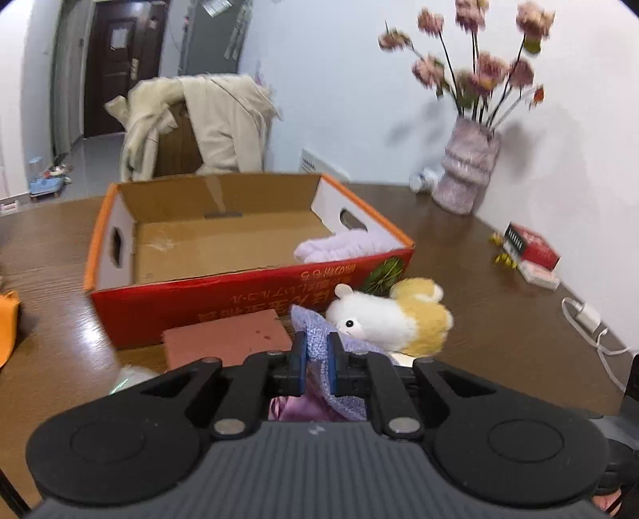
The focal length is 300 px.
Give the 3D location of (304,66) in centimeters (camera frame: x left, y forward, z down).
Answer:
(7.5, 136.0, -109.0)

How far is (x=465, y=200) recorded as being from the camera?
2.203 ft

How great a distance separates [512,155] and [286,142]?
1335 millimetres

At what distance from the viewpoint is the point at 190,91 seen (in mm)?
800

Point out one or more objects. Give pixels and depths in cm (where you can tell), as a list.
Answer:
- brown wooden table [459,247]: 53.0 cm
- lilac woven cloth [315,339]

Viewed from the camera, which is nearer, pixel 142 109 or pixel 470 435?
pixel 470 435

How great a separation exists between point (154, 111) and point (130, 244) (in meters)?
0.706

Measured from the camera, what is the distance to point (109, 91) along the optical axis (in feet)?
9.414

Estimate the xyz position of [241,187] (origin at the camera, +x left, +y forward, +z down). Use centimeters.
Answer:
(11.4, 42.2, -11.7)

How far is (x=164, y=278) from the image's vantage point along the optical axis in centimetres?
30.3

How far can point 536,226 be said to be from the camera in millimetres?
579

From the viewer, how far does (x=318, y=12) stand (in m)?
1.161

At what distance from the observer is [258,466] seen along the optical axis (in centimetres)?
4.6

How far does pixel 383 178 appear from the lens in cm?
103.6

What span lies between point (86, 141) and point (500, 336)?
4738mm

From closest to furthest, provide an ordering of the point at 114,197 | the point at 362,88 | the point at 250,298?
1. the point at 250,298
2. the point at 114,197
3. the point at 362,88

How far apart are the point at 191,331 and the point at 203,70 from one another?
2.871 m

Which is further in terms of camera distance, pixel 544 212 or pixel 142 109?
pixel 142 109
